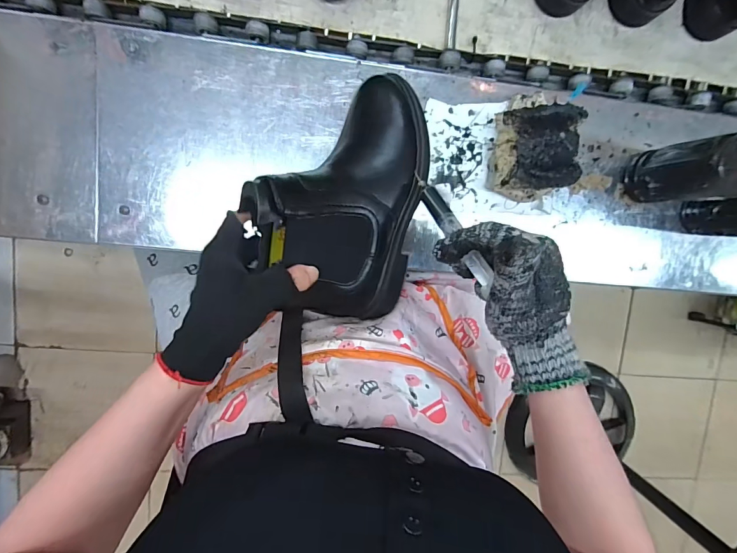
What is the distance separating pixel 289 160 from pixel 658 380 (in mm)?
1695

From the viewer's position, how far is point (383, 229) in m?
0.361

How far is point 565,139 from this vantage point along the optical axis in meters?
0.388

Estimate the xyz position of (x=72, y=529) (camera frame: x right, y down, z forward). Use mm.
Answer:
(-202, 173, 256)

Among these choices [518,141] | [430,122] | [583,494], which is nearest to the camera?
[583,494]

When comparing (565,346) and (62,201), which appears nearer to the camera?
(565,346)

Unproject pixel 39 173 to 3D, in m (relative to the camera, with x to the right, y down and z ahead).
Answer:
(-0.355, -0.111, 0.404)

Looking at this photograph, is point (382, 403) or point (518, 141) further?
point (518, 141)

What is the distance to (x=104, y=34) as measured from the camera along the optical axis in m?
0.388

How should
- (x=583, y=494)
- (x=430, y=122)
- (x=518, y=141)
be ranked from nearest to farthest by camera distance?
(x=583, y=494) → (x=518, y=141) → (x=430, y=122)

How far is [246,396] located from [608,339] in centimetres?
138.4

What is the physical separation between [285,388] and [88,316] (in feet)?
3.715

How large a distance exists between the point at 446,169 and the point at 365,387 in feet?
0.898

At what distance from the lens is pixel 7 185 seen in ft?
1.308

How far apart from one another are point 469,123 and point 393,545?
1.381 ft

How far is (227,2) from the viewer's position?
0.423 m

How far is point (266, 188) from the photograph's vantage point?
0.947 feet

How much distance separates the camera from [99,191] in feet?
1.351

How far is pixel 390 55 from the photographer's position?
46.4cm

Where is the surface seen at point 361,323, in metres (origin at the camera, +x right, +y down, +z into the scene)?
(-0.007, 0.049, 0.388)

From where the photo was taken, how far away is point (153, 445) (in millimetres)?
280

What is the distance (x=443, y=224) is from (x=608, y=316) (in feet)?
4.128

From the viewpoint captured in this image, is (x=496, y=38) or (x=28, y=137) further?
(x=496, y=38)
